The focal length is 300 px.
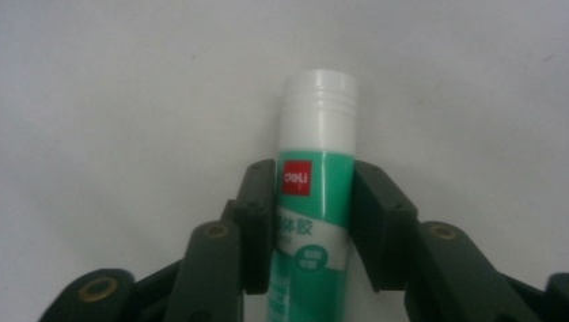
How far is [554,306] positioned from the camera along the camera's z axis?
5.4 cm

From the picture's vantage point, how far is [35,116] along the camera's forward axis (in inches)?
4.90

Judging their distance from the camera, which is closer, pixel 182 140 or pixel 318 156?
pixel 318 156

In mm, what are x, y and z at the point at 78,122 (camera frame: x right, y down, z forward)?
(-86, -16, 123)

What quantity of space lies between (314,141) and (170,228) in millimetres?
70

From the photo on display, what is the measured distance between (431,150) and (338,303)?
6.6 cm

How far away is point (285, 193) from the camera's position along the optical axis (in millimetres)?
83

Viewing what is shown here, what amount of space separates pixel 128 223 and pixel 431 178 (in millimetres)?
118

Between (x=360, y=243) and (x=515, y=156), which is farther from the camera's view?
(x=515, y=156)

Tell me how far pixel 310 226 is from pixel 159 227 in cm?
6.7

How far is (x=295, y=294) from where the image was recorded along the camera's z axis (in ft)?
0.257

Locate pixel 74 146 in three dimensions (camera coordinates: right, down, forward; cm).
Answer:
(-8.7, -0.6, 12.2)

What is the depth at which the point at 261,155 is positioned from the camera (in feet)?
0.378

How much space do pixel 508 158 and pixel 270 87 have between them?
9.3cm

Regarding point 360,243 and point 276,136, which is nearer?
point 360,243

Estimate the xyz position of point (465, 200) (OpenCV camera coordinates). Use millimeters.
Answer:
(66, 14, 108)

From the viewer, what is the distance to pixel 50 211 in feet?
0.392

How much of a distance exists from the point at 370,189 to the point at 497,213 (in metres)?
0.065

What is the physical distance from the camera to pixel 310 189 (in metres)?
0.080

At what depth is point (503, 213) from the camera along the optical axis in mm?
106

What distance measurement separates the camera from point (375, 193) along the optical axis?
7.3 centimetres
